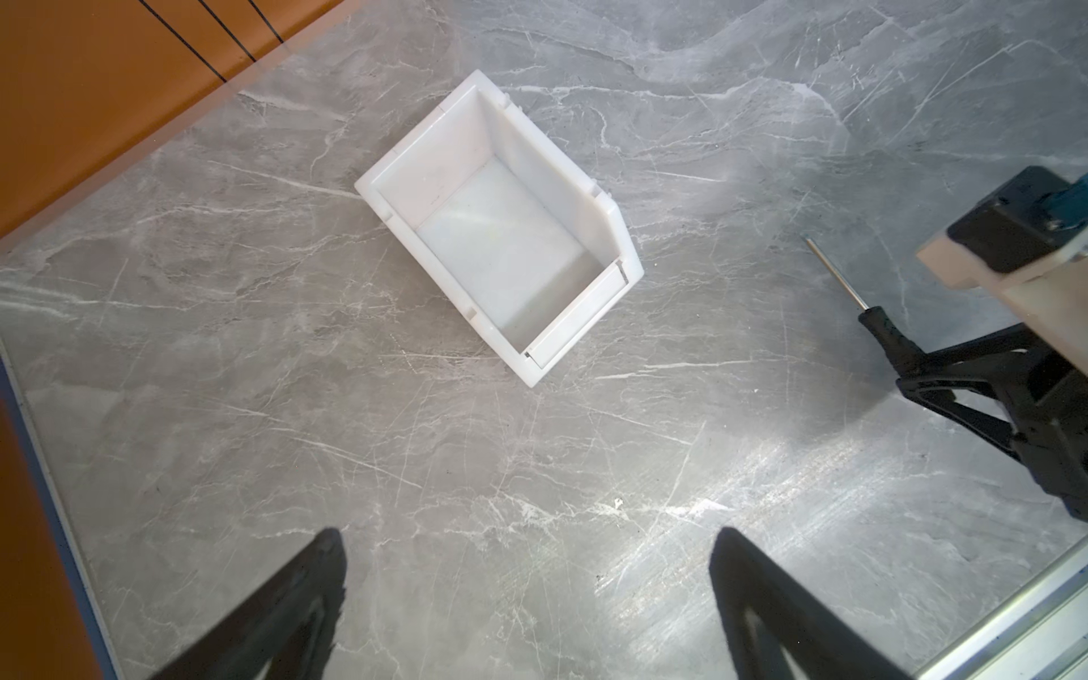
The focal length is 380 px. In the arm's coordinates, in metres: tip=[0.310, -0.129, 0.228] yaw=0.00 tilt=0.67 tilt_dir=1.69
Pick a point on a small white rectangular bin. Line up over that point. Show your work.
Small white rectangular bin: at (504, 220)
Spot straight below the gripper: (555, 456)
Gap right in the image ≈ -0.040 m
Gap up in the image ≈ 0.189 m
Image right, in the arm's axes = (cos(yaw), sin(yaw)) = (cos(0.00), sin(0.00)) = (1.000, 0.000)
Image up, in the arm's axes = (-sin(yaw), cos(yaw)) = (0.000, 1.000)
Move = gap right * image right + gap up * image up = -0.040 * (1.000, 0.000) + 0.189 * (0.000, 1.000) = (-0.040, 0.189) m
Target = tip + move = (0.310, -0.129) + (-0.040, 0.189) = (0.270, 0.060) m
Length of the move = sqrt((-0.040)^2 + 0.189^2) = 0.193 m
Lined up before moving (within 0.02 m)? 0.193 >= 0.02, so no
